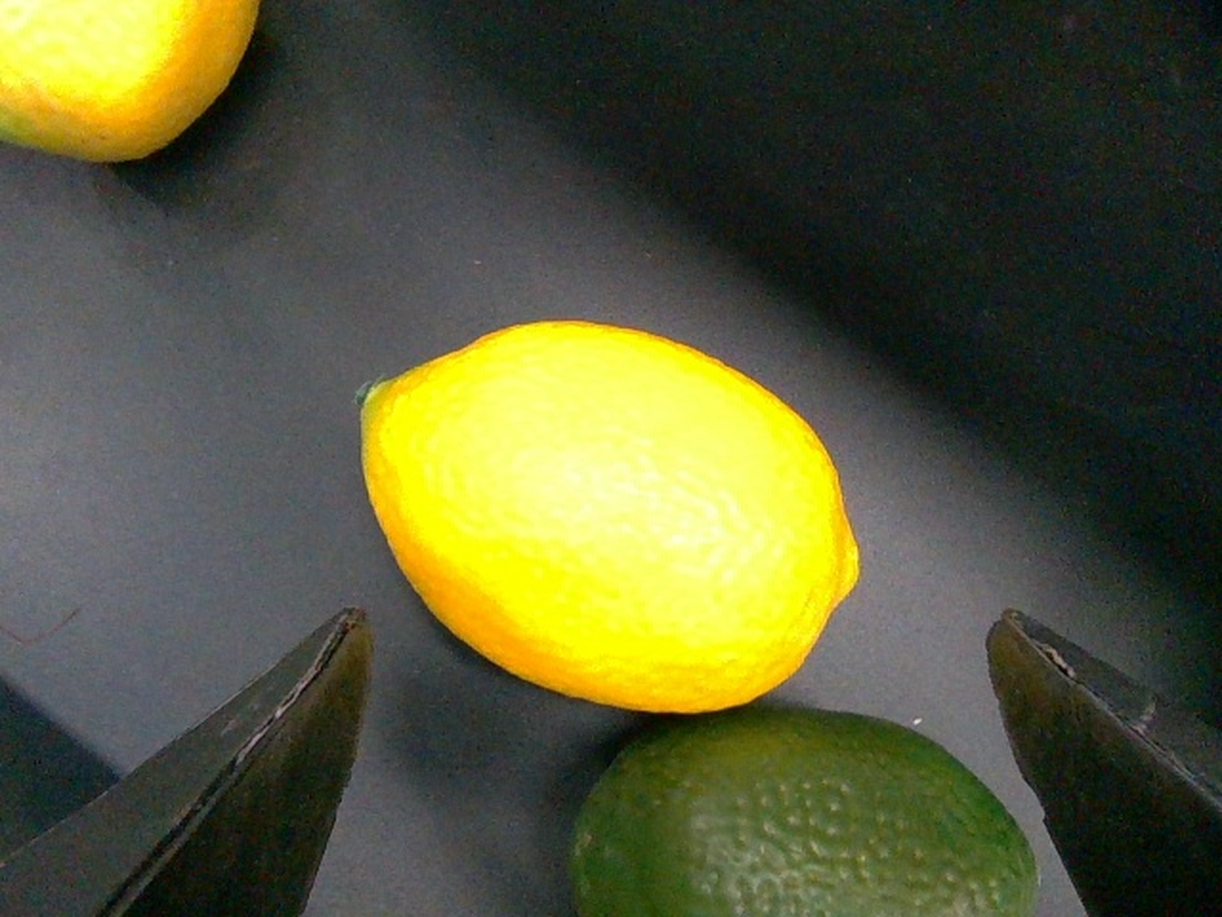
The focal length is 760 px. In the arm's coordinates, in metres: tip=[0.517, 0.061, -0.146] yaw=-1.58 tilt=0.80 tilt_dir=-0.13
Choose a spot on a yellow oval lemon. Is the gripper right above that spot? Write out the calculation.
Yellow oval lemon: pixel (606, 512)
Spot straight below the gripper: (646, 644)
Gap right in the picture ≈ -0.007 m
Gap up in the picture ≈ 0.020 m
Picture right, in the arm's axes = (cos(yaw), sin(yaw)) = (cos(-1.58), sin(-1.58)) = (-0.009, -1.000)
Picture up, in the arm's axes = (-sin(yaw), cos(yaw)) = (1.000, -0.009)
Move = gap right × picture right + gap up × picture up = -0.007 × (-0.009, -1.000) + 0.020 × (1.000, -0.009) = (0.020, 0.007) m
Goal = tip + move = (0.517, 0.061) + (0.020, 0.007) = (0.537, 0.068) m
Length of the move = √(0.020² + 0.007²) = 0.021 m
Lined up (within 0.02 m)? 0.021 ≥ 0.02, so no
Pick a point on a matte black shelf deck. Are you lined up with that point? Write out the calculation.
Matte black shelf deck: pixel (193, 381)
Spot straight below the gripper: (646, 644)
Gap right in the picture ≈ -0.096 m
Gap up in the picture ≈ 0.059 m
Picture right, in the arm's axes = (cos(yaw), sin(yaw)) = (cos(-1.58), sin(-1.58)) = (-0.009, -1.000)
Picture up, in the arm's axes = (-sin(yaw), cos(yaw)) = (1.000, -0.009)
Move = gap right × picture right + gap up × picture up = -0.096 × (-0.009, -1.000) + 0.059 × (1.000, -0.009) = (0.060, 0.095) m
Goal = tip + move = (0.517, 0.061) + (0.060, 0.095) = (0.577, 0.156) m
Length of the move = √(0.060² + 0.095²) = 0.112 m
Lined up (within 0.02 m)? 0.112 ≥ 0.02, so no
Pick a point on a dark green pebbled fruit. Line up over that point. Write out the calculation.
Dark green pebbled fruit: pixel (802, 826)
Spot straight below the gripper: (646, 644)
Gap right in the picture ≈ 0.027 m
Gap up in the picture ≈ -0.028 m
Picture right, in the arm's axes = (cos(yaw), sin(yaw)) = (cos(-1.58), sin(-1.58)) = (-0.009, -1.000)
Picture up, in the arm's axes = (-sin(yaw), cos(yaw)) = (1.000, -0.009)
Move = gap right × picture right + gap up × picture up = 0.027 × (-0.009, -1.000) + (-0.028) × (1.000, -0.009) = (-0.028, -0.027) m
Goal = tip + move = (0.517, 0.061) + (-0.028, -0.027) = (0.489, 0.034) m
Length of the move = √((-0.028)² + (-0.027)²) = 0.039 m
Lined up already (within 0.02 m)? 0.039 ≥ 0.02, so no
